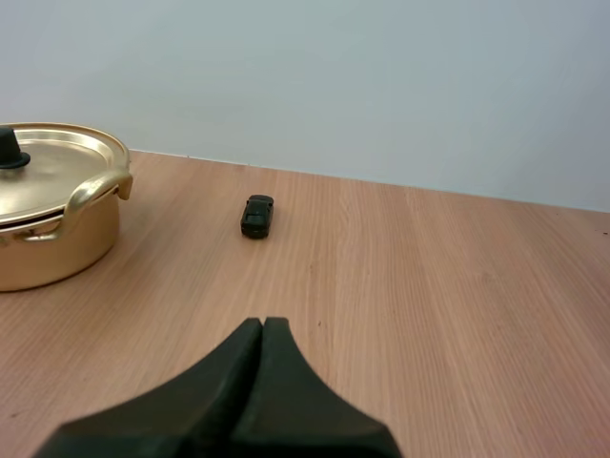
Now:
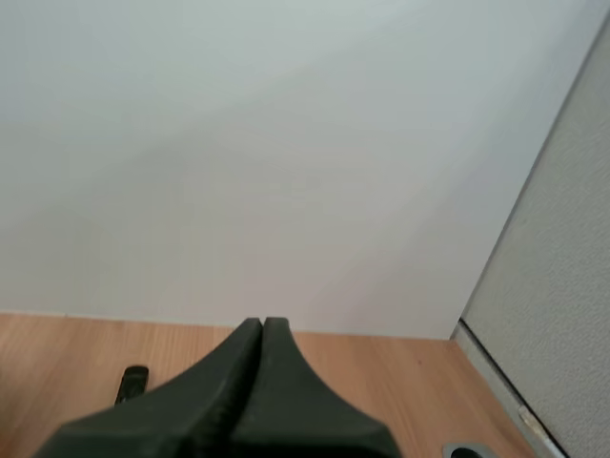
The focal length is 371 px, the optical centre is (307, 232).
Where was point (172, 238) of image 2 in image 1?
[299, 53]
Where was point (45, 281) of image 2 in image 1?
[168, 113]
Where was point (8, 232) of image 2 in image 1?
[132, 48]
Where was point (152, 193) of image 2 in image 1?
out of view
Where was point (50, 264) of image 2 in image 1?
[172, 91]
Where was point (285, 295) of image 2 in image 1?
[428, 139]
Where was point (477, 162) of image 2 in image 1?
out of view
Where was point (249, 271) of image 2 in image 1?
[386, 102]
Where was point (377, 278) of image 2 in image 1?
[555, 117]
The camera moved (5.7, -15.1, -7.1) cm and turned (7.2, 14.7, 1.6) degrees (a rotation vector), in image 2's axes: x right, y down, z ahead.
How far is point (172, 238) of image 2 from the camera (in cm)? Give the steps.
Match in image 1: (299, 53)
Lens distortion: small
Corrected for the turn = (299, 53) rotated by (-7.2, -14.7, -1.6) degrees = (200, 103)
Shift in y = 103 - 238 = -135 px
Pixels from centre = 103 - 232 = -129 px
Depth = (focal length · move down - pixels from centre · move ahead) / shift = (371 · (-15.1) - (-129) · (-7.1)) / (-135) = (-5602.1 - 915.9) / (-135) = -6518 / (-135) = 48.3 cm
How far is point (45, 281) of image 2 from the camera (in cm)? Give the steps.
Match in image 1: (168, 113)
Lens distortion: small
Corrected for the turn = (168, 113) rotated by (-7.2, -14.7, -1.6) degrees = (49, 155)
Shift in y = 155 - 281 = -126 px
Pixels from centre = 155 - 232 = -77 px
Depth = (focal length · move down - pixels from centre · move ahead) / shift = (371 · (-15.1) - (-77) · (-7.1)) / (-126) = (-5602.1 - 546.7) / (-126) = -6148.8 / (-126) = 48.8 cm
